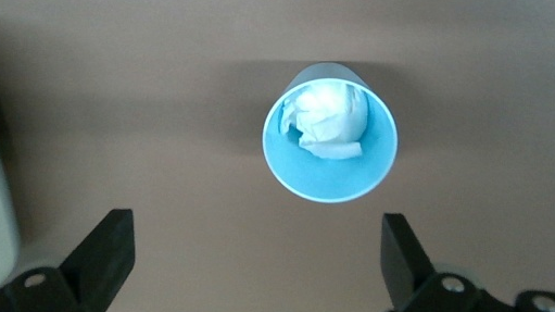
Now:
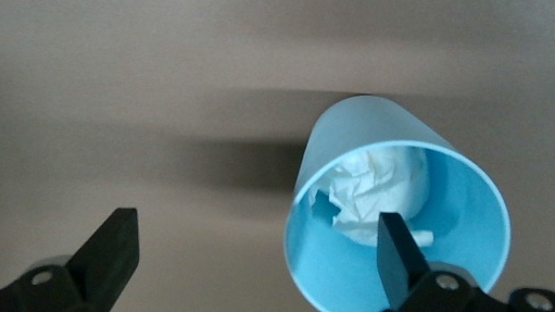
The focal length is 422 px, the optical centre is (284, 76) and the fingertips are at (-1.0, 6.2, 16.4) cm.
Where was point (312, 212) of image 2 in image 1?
[286, 137]
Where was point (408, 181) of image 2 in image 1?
[348, 114]
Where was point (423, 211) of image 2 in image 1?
[363, 135]
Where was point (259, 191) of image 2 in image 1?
[253, 135]
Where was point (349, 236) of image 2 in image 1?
[309, 149]
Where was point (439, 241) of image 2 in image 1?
[369, 155]
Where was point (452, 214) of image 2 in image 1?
[376, 135]
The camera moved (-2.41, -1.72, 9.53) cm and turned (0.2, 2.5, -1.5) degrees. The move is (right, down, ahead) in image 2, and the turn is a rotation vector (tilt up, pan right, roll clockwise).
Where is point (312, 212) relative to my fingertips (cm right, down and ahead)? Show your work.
In image 1: (286, 137)
Lens distortion: small
Corrected for the turn = (286, 137) rotated by (-0.2, -2.5, 1.5) degrees = (266, 138)
Shift in y = 138 - 212 = -74 px
Pixels from centre = 138 - 76 = 62 px
Depth = (focal length × move down - pixels from centre × move ahead) / shift = (422 × (-1.72) - 62 × 9.53) / (-74) = (-725.84 - 590.86) / (-74) = -1316.7 / (-74) = 17.8 cm
Right of the camera = (x - centre x) × depth / focal length = (312 - 284) × 17.8 / 422 = 1.2 cm
Down from the camera = (y - centre y) × depth / focal length = (212 - 76) × 17.8 / 422 = 5.7 cm
Offset = (right, down, depth) - fingertips = (1.2, 5.7, 17.8) - (-1.0, 6.2, 16.4) = (2.2, -0.5, 1.4) cm
Between the fingers? maybe
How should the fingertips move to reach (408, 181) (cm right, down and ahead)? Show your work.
In image 1: (348, 114)
Lens distortion: small
Corrected for the turn = (348, 114) rotated by (-0.2, -2.5, 1.5) degrees = (328, 117)
Shift in x = 328 - 408 = -80 px
Pixels from centre = 328 - 284 = 44 px
Depth = (focal length × move right - pixels from centre × move ahead) / shift = (422 × (-2.41) - 44 × 9.53) / (-80) = (-1017.02 - 419.32) / (-80) = -1436.34 / (-80) = 18.0 cm
Right of the camera = (x - centre x) × depth / focal length = (408 - 284) × 18.0 / 422 = 5.3 cm
Down from the camera = (y - centre y) × depth / focal length = (181 - 76) × 18.0 / 422 = 4.5 cm
Offset = (right, down, depth) - fingertips = (5.3, 4.5, 18.0) - (-1.0, 6.2, 16.4) = (6.3, -1.7, 1.6) cm
Between the fingers? no
